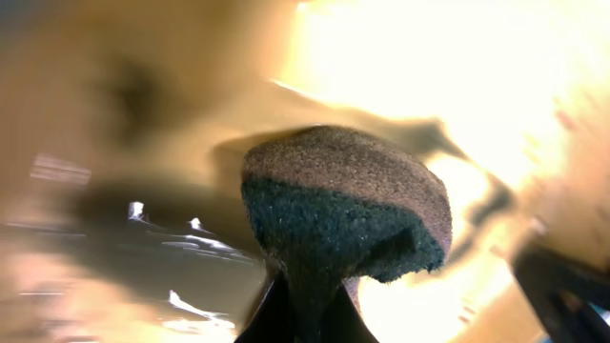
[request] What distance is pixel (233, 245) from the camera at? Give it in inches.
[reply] 3.6 in.
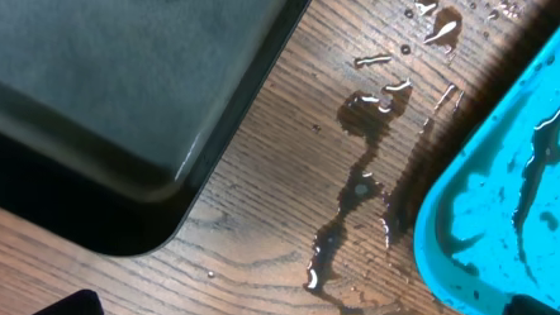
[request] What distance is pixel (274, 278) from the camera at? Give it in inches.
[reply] 8.1 in.
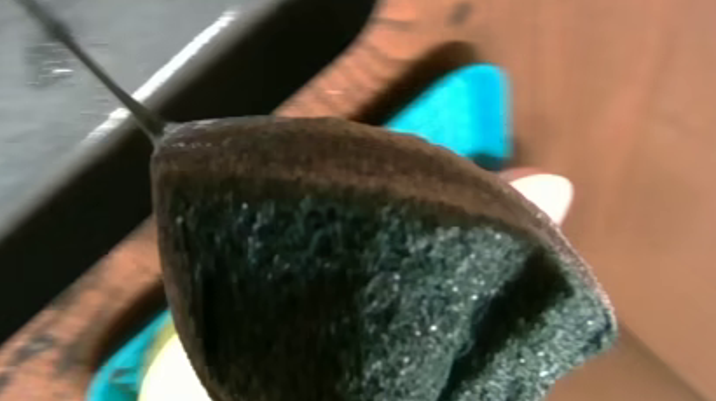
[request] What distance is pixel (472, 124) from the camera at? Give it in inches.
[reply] 14.3 in.
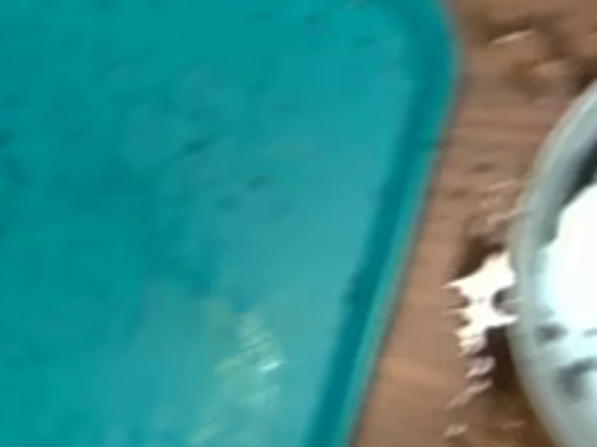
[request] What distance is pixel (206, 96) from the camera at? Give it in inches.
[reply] 15.3 in.
